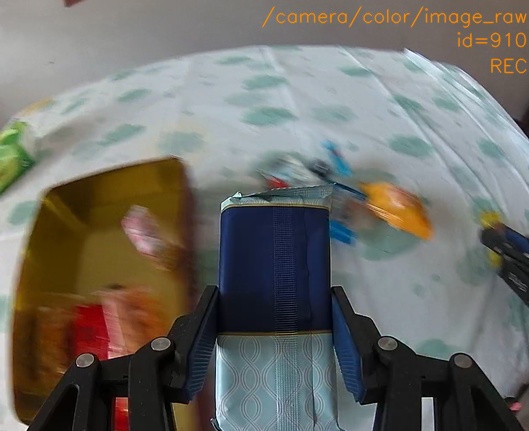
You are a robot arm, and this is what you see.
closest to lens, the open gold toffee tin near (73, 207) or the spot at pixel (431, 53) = open gold toffee tin near (73, 207)
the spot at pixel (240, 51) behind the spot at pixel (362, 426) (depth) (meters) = 0.337
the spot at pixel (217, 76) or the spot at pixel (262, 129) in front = spot at pixel (262, 129)
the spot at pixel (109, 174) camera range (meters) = 0.226
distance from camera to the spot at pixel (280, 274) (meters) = 0.115
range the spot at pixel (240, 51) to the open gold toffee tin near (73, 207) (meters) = 0.434
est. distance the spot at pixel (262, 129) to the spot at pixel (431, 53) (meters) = 1.378
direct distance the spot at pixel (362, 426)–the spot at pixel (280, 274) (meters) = 0.148
